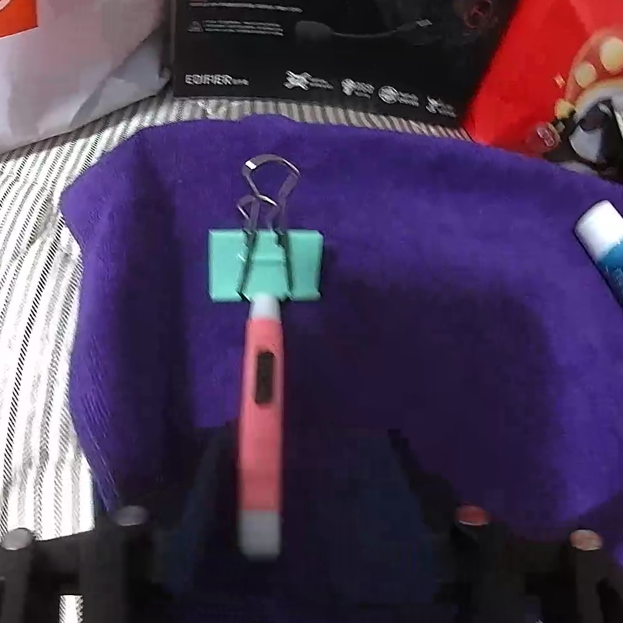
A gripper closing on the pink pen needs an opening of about 13 mm.
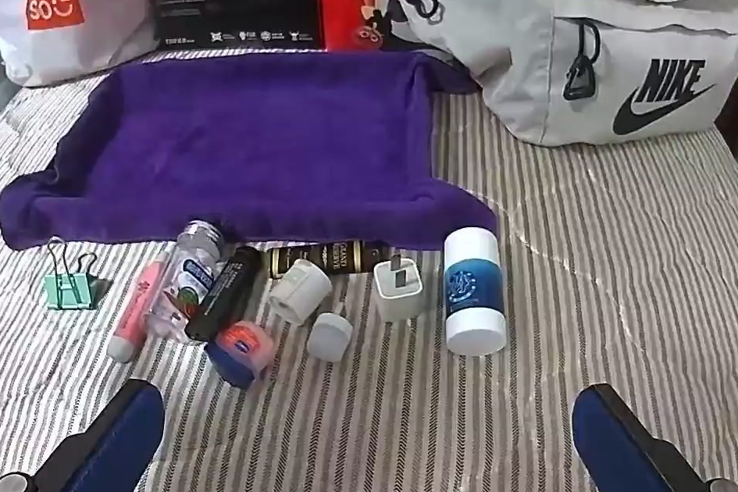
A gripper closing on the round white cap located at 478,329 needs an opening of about 35 mm.
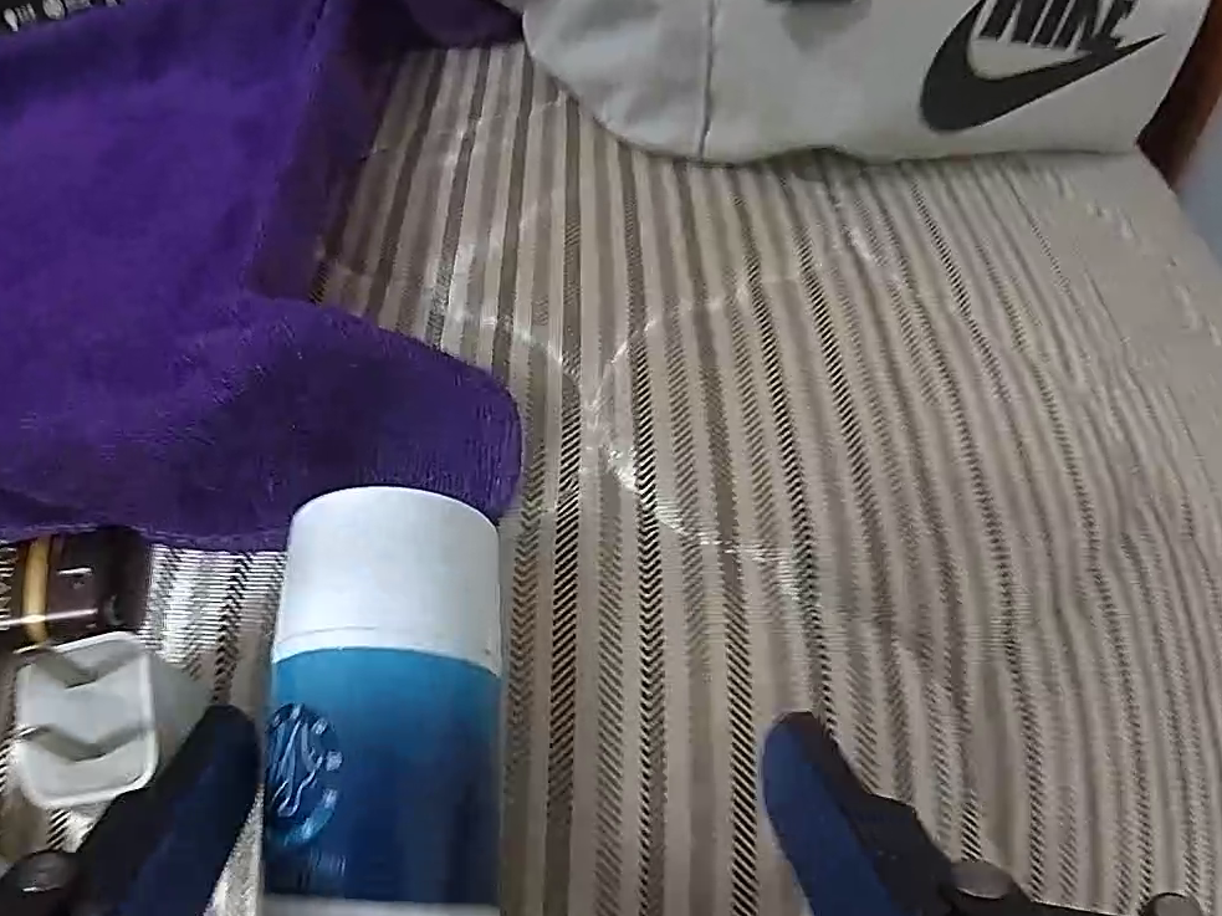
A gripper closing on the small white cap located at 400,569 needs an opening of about 33 mm.
